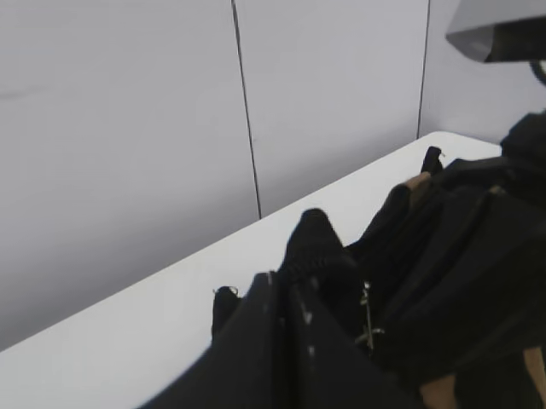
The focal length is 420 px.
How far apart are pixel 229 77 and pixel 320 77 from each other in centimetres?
17.6

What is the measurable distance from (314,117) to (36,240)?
454 mm

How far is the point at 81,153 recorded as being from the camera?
1.658ft

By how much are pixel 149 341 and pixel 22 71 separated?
31.0 cm

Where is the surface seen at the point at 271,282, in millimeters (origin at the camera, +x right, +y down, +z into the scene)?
(-1, 23, 109)

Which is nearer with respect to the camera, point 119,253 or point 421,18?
point 119,253

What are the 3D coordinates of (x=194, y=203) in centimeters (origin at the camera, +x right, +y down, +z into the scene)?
(-12.2, 1.6, 63.2)

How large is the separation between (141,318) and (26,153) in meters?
0.222

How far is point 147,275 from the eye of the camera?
62.4cm

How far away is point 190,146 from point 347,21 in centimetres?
33.5

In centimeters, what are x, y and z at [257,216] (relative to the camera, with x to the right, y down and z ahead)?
(-3.2, 4.2, 72.2)

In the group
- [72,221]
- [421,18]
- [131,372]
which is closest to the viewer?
[131,372]

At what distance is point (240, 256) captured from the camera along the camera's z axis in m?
0.542

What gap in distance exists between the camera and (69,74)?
467 mm

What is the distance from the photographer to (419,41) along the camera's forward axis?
820 mm

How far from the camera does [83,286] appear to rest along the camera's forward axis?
568 mm

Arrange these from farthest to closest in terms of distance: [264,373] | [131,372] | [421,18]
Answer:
1. [421,18]
2. [131,372]
3. [264,373]

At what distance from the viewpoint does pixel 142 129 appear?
1.774 ft

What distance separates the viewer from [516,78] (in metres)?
0.736

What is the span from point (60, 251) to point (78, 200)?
0.070 metres

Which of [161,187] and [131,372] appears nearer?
[131,372]

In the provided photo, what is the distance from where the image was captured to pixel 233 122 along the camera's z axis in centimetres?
62.1

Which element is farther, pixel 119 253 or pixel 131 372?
pixel 119 253
